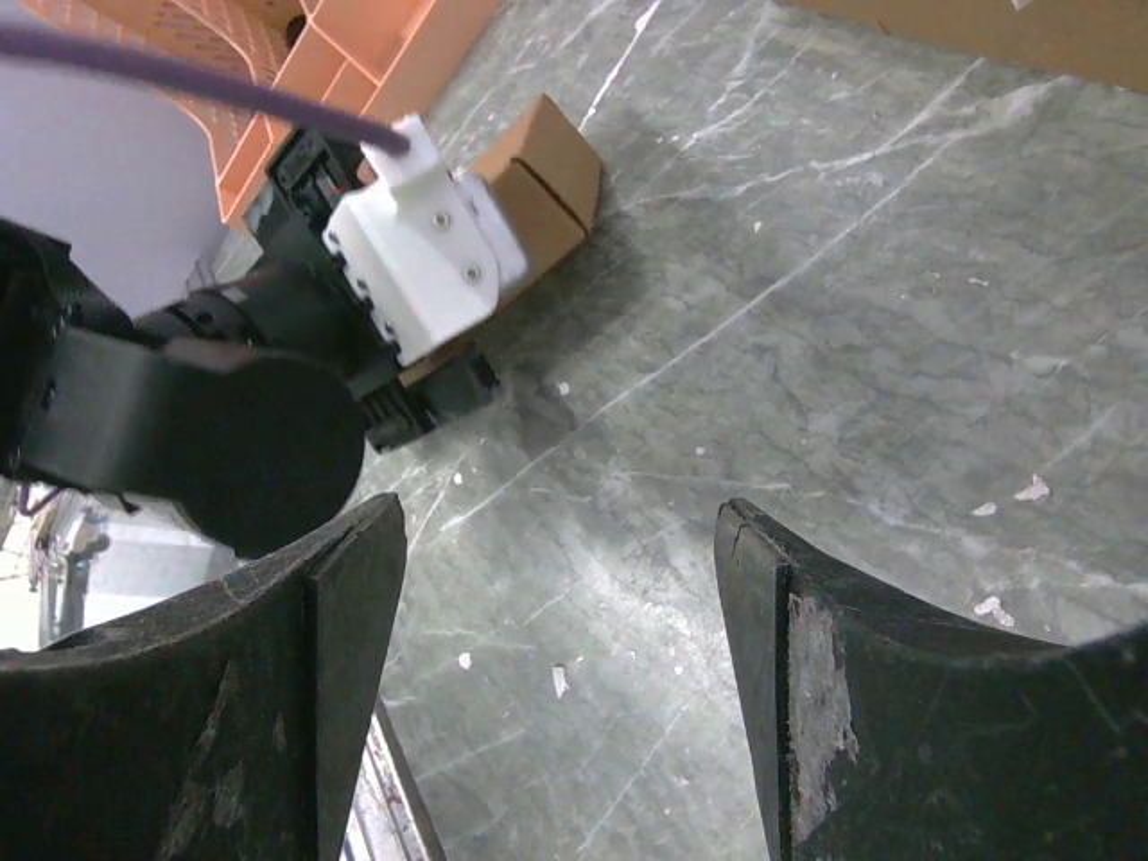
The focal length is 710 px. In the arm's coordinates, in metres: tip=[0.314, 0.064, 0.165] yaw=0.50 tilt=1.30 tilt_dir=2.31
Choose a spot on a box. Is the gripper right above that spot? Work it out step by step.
Box: pixel (1095, 40)
Going straight down, the gripper lands at: (857, 573)
Gap right in the picture ≈ 0.108 m
Gap up in the picture ≈ 0.162 m
Picture right, in the arm's axes = (cos(yaw), sin(yaw)) = (cos(0.50), sin(0.50)) = (0.878, 0.479)
Picture up, in the arm's axes = (-sin(yaw), cos(yaw)) = (-0.479, 0.878)
Move = gap right × picture right + gap up × picture up = 0.108 × (0.878, 0.479) + 0.162 × (-0.479, 0.878) = (0.017, 0.194) m
Goal = tip + move = (0.314, 0.064) + (0.017, 0.194) = (0.331, 0.258) m
Distance to move = √(0.017² + 0.194²) = 0.195 m
Lined up (within 0.02 m)? 0.195 ≥ 0.02, so no
